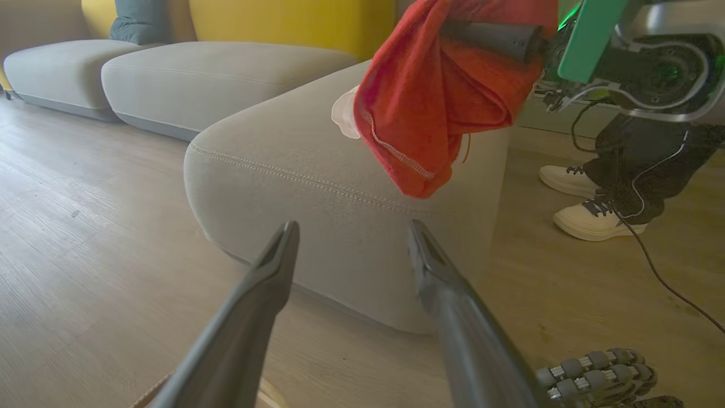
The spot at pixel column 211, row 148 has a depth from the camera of 19 inches.
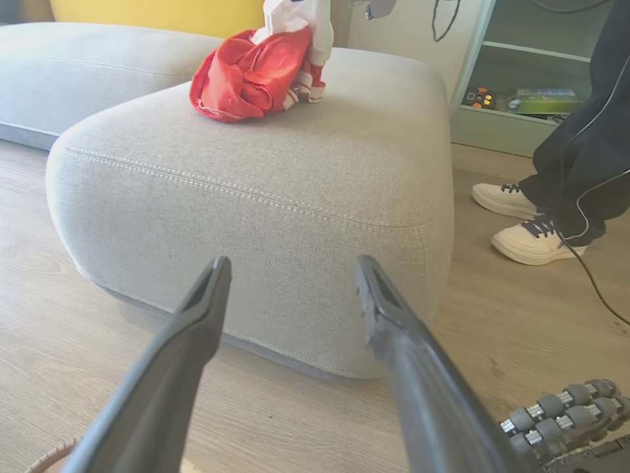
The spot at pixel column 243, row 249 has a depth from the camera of 14 inches.
